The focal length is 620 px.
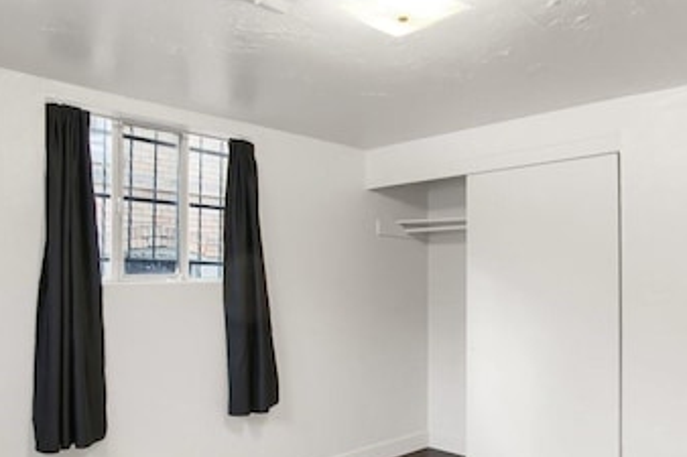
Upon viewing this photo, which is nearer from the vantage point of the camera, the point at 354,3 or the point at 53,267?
the point at 354,3

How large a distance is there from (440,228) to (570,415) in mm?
1751

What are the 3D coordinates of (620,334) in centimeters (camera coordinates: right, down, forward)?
(153, 59, 339)

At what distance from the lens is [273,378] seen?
3.92 metres

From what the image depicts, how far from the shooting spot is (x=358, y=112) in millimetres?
3817

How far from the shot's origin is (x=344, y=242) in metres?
4.63

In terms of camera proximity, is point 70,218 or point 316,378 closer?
point 70,218

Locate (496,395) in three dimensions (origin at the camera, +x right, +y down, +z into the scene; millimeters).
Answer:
(985, 1074, 3918)

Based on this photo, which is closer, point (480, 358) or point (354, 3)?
point (354, 3)

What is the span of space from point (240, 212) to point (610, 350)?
2322 mm

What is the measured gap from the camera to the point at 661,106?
10.9 ft

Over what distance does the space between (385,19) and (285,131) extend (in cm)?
203

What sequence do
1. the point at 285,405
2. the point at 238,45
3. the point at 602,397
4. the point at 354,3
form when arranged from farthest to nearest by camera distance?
the point at 285,405
the point at 602,397
the point at 238,45
the point at 354,3

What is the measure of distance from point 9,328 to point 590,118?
10.8ft

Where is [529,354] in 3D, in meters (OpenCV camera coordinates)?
(1.14, 0.78, 3.78)

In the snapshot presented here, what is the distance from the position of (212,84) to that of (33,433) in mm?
1970

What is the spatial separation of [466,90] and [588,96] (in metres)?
0.69

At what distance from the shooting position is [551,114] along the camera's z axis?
380 centimetres

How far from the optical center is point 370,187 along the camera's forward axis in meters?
4.84

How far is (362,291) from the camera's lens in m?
4.71

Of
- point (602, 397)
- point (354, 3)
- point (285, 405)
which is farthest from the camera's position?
point (285, 405)

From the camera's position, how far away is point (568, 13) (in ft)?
7.98

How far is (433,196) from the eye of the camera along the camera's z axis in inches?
209
